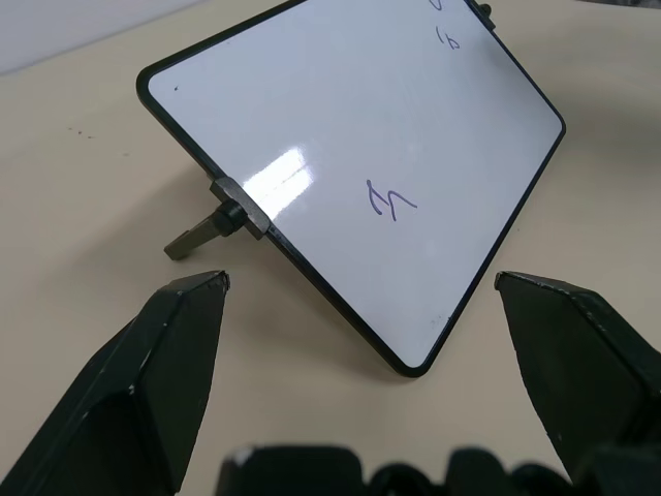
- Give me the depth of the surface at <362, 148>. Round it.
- Approx. 0.23 m
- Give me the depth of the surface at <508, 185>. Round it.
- Approx. 0.28 m
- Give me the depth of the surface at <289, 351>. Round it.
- Approx. 0.22 m
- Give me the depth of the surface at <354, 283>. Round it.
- Approx. 0.20 m
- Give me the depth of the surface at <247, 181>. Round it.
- Approx. 0.19 m
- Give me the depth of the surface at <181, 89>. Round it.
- Approx. 0.18 m
